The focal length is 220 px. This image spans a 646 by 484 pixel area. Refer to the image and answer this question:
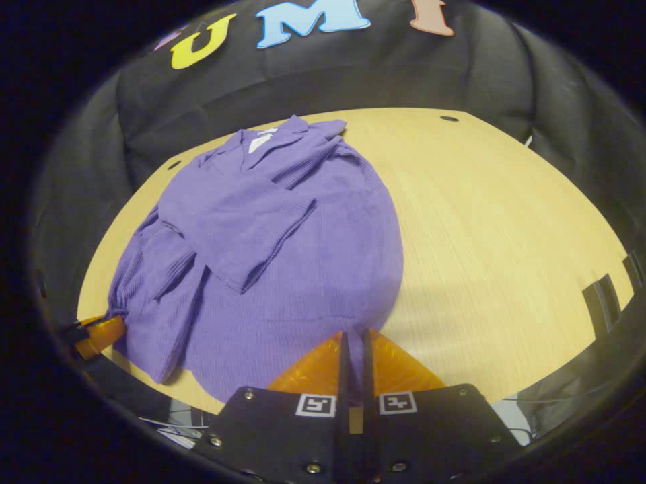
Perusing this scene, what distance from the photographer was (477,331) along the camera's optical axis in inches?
4.64

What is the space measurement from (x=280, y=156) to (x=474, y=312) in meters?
0.365

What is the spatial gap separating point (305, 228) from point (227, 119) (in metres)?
0.700

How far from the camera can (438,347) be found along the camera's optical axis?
120 mm

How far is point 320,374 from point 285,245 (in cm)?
13.7

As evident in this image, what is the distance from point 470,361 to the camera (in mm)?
104

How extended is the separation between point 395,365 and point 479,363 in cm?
7.9

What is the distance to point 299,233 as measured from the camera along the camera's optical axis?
0.210 m

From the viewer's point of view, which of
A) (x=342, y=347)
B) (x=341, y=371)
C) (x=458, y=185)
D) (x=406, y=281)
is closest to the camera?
(x=341, y=371)

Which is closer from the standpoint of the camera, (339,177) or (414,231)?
(414,231)

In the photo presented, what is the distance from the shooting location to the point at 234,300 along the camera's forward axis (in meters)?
0.172

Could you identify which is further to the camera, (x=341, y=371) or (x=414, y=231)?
(x=414, y=231)

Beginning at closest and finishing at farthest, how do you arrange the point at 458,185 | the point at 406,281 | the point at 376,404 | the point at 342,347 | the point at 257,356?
1. the point at 376,404
2. the point at 342,347
3. the point at 257,356
4. the point at 406,281
5. the point at 458,185

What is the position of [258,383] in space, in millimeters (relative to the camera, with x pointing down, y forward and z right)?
(115, 121, -52)

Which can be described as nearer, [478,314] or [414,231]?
[478,314]

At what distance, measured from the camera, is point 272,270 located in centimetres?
18.6

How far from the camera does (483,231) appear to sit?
0.577 ft

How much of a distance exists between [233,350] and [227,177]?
277mm

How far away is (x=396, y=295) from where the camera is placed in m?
0.155

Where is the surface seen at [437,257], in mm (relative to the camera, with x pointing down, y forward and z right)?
(16, 170, 100)

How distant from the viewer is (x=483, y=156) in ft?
0.895

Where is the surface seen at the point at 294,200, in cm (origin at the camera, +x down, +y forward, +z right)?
(-5.1, 23.2, -3.2)

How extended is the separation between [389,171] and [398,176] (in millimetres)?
18
